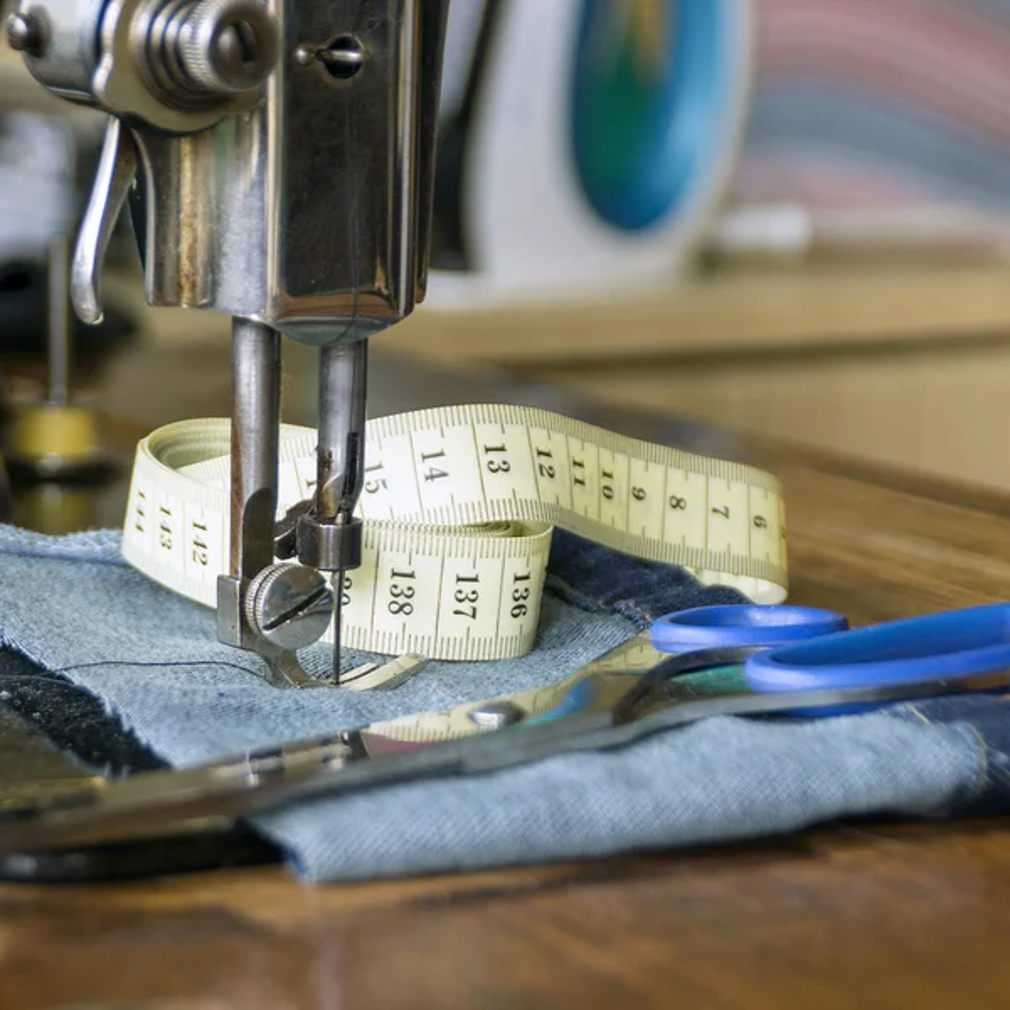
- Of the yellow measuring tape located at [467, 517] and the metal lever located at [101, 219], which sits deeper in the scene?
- the yellow measuring tape
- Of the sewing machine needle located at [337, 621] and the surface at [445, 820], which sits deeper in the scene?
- the sewing machine needle located at [337, 621]
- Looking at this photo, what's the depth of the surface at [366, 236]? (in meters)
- 0.399 m
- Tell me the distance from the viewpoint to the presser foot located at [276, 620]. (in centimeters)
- 40.7 cm
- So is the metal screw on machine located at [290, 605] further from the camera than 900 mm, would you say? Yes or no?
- no
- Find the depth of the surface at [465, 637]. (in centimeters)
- 43.8 cm
